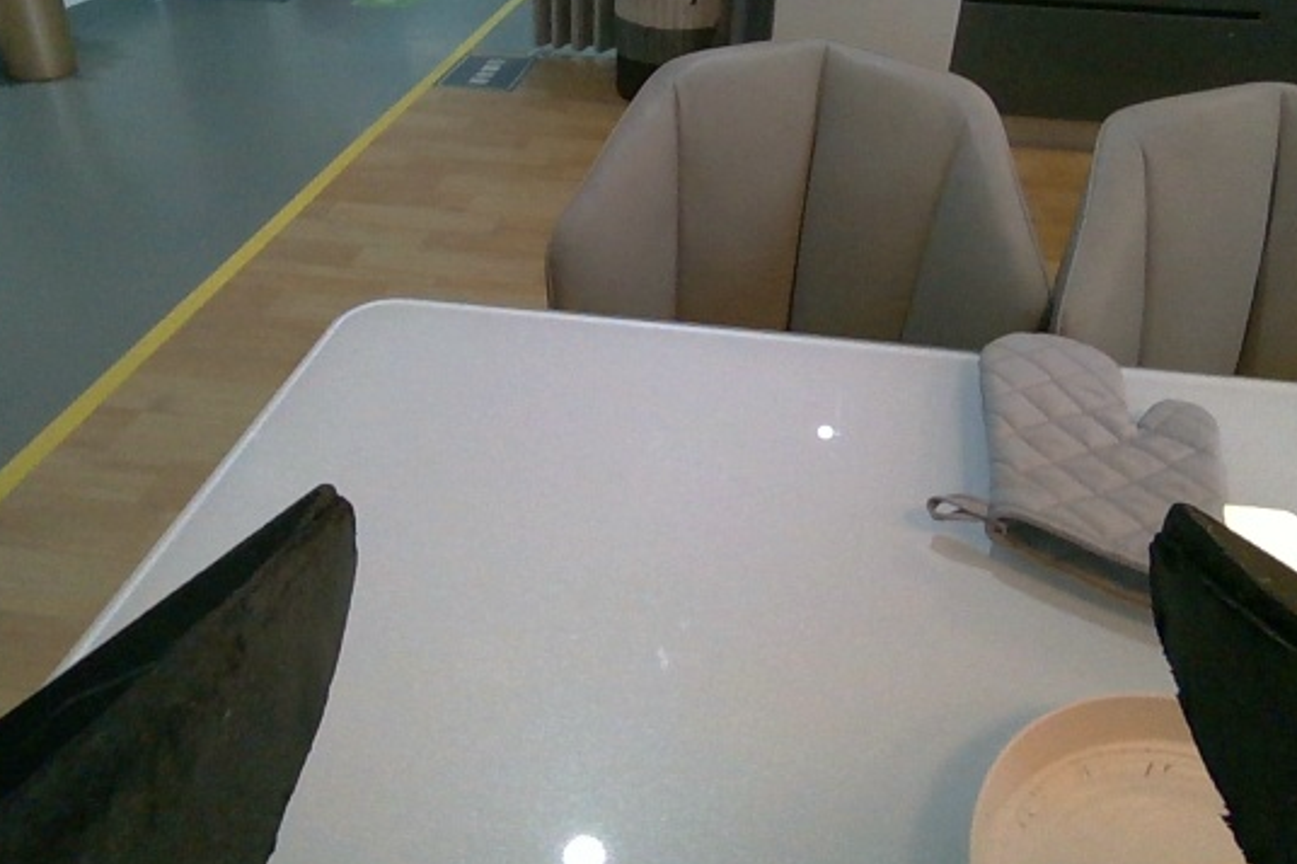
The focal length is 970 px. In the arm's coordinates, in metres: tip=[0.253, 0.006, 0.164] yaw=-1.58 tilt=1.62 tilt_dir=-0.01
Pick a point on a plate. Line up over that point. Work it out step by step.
Plate: at (1099, 799)
Where the gripper would land: below the picture
Error right in the picture ≈ 0.206 m
Error up in the picture ≈ 0.214 m
Picture right, in the arm's axes = (cos(yaw), sin(yaw)) = (cos(-1.58), sin(-1.58)) = (-0.009, -1.000)
Picture up, in the arm's axes = (-sin(yaw), cos(yaw)) = (1.000, -0.009)
Move = error right × picture right + error up × picture up = 0.206 × (-0.009, -1.000) + 0.214 × (1.000, -0.009) = (0.212, -0.208) m
New position = tip + move = (0.253, 0.006) + (0.212, -0.208) = (0.465, -0.202) m
Distance to move = √(0.212² + (-0.208)²) = 0.297 m
Already lined up (within 0.02 m)? 0.297 ≥ 0.02, so no
